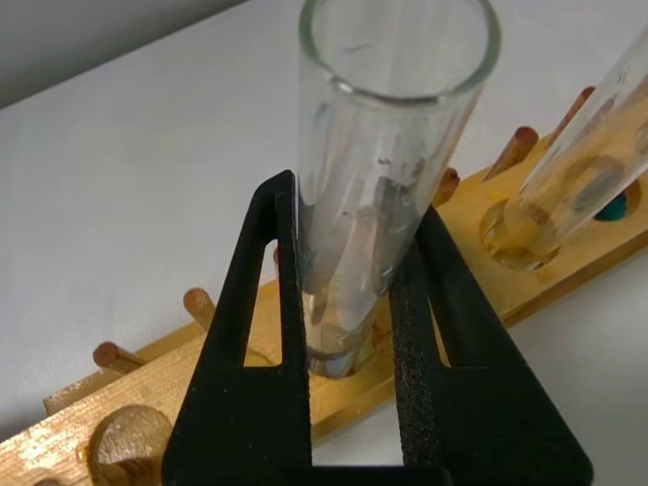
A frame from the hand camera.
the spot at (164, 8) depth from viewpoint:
29.2cm
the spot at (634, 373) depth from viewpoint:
23.6cm
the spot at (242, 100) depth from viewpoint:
28.2cm
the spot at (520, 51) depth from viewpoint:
29.1cm
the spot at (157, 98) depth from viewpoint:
28.3cm
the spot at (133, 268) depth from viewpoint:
25.0cm
